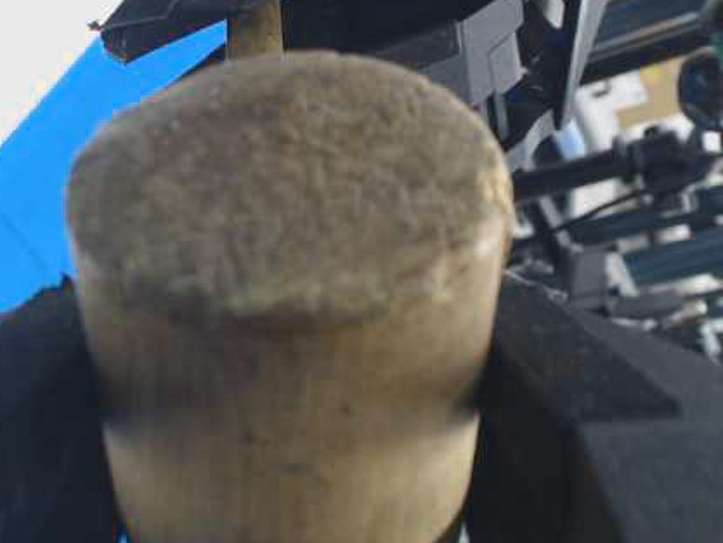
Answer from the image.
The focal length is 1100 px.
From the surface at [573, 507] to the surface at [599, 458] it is 0.006 m.
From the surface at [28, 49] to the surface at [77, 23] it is 0.036 m.
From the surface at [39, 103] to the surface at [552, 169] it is 0.437 m.
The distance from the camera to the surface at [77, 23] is 0.470 m.
